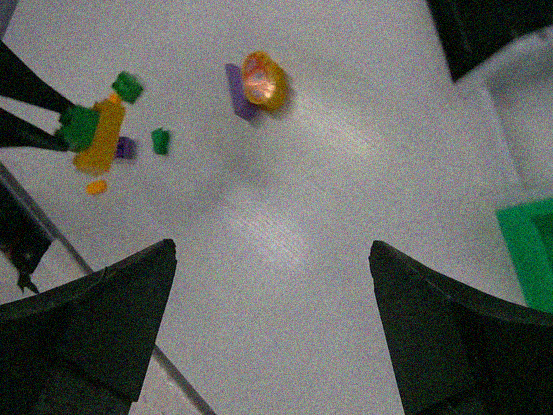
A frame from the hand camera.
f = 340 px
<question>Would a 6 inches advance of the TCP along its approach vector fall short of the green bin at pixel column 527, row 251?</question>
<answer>no</answer>
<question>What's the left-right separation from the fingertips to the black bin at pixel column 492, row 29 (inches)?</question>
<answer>right: 7.0 inches</answer>
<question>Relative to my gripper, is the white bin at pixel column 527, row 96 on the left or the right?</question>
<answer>right</answer>
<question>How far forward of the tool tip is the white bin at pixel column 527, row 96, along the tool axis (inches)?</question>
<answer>7.8 inches</answer>
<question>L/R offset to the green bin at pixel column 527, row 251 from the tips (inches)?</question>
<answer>right: 8.0 inches</answer>
